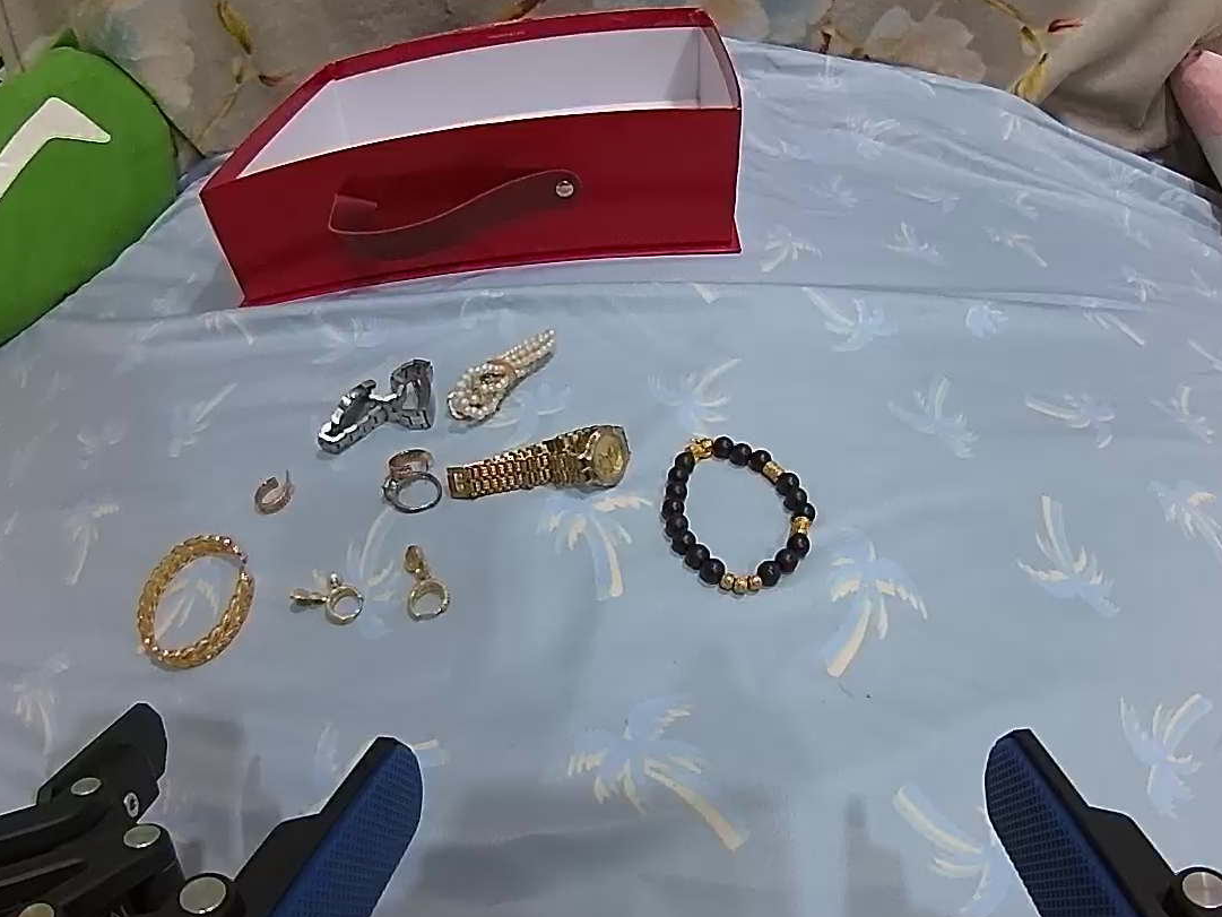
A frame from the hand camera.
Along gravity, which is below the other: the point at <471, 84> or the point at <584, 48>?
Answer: the point at <471, 84>
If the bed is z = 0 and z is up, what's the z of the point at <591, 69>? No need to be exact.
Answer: 6 cm
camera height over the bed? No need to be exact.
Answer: 19 cm
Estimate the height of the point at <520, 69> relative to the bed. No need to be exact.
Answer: 7 cm
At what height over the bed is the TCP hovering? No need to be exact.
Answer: 7 cm
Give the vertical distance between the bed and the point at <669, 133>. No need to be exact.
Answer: 8 cm
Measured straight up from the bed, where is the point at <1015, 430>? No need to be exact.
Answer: 0 cm
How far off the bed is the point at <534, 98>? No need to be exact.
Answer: 4 cm
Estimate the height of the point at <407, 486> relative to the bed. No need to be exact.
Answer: 0 cm
